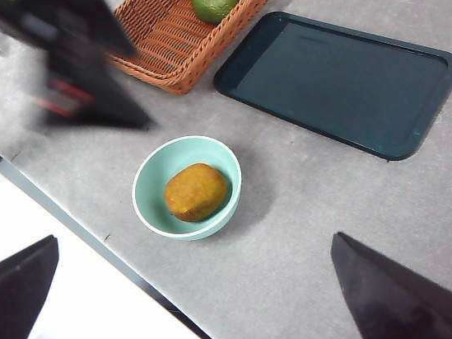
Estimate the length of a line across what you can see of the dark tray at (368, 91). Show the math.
Physical span ≈ 26.7 cm
Opposite edges: (246, 39), (436, 113)
Apparent span = sqrt((436 - 246)^2 + (113 - 39)^2) = 204 px
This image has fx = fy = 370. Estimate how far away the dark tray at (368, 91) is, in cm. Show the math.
Depth = focal length * physical span / apparent span = 370 * 26.7 / 204 = 48.4 cm
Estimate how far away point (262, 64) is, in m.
0.517
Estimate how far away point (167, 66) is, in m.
0.559
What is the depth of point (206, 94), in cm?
52.3
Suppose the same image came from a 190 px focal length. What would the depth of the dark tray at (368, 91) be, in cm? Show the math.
Depth = focal length * physical span / apparent span = 190 * 26.7 / 204 = 24.9 cm
